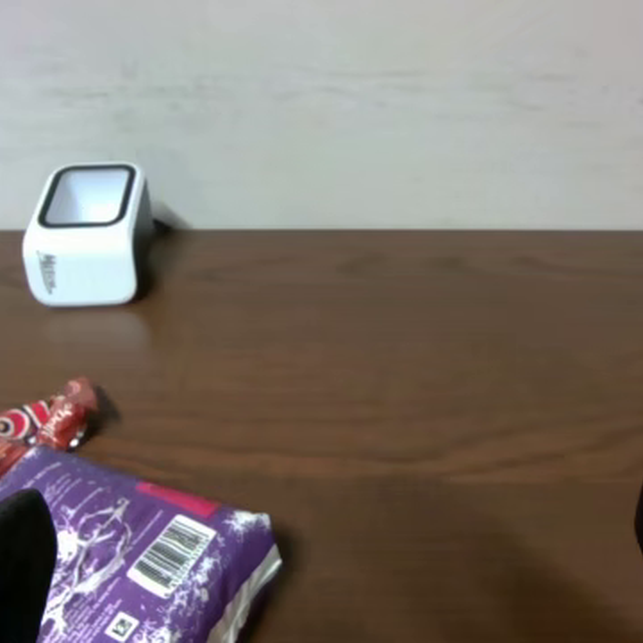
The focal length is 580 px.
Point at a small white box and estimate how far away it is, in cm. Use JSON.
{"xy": [79, 261], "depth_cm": 45.3}
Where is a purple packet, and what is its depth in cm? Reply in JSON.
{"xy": [167, 565], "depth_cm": 20.5}
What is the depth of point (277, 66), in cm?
52.8
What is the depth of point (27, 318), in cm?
46.6
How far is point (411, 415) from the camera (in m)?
0.358
